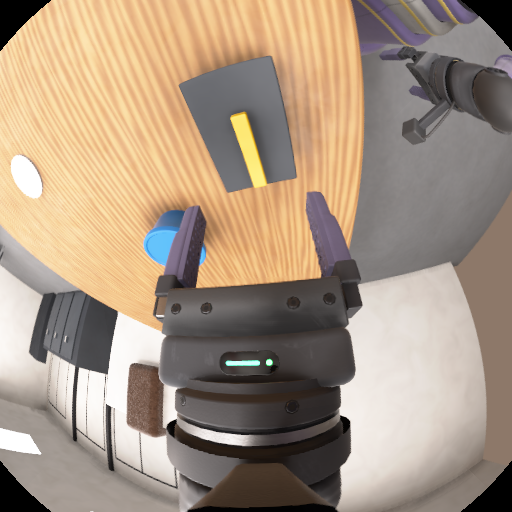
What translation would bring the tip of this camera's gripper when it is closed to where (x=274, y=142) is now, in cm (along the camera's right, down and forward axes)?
(1.9, -7.4, 3.8)

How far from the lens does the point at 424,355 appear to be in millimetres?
1500

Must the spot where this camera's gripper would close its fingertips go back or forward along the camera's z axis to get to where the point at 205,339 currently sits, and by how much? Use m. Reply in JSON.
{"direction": "back", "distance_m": 0.064}

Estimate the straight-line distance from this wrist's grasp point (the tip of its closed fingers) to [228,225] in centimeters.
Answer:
20.7

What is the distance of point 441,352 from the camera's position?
1.42m

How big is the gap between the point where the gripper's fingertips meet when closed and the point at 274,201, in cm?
17.1

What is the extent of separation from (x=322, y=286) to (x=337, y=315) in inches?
0.48

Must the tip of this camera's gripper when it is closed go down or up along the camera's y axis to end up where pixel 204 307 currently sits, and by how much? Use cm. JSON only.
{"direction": "down", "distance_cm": 5.1}

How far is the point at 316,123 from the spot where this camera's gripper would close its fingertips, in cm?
15.3

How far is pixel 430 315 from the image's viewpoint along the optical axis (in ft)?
5.63

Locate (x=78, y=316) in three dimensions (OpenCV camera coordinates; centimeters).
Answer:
(-268.4, 91.5, 203.1)

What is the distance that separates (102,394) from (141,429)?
2503mm

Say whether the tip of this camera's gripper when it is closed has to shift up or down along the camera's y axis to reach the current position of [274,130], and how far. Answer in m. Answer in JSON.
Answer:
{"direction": "up", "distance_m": 0.081}

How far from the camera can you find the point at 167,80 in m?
0.14

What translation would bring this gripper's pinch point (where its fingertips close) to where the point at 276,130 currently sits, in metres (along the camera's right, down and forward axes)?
(0.020, -0.082, 0.027)

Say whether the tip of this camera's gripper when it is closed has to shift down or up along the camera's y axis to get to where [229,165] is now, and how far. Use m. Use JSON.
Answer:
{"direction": "up", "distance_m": 0.059}

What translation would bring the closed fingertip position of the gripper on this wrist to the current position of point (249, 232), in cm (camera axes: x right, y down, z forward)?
(-1.0, -0.9, 21.7)

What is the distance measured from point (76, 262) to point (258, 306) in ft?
2.05

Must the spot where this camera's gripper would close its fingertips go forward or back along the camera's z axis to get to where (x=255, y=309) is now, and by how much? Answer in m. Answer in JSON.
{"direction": "back", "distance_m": 0.059}

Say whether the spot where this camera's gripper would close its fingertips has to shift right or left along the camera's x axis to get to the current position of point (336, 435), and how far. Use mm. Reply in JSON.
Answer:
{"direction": "right", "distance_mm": 26}
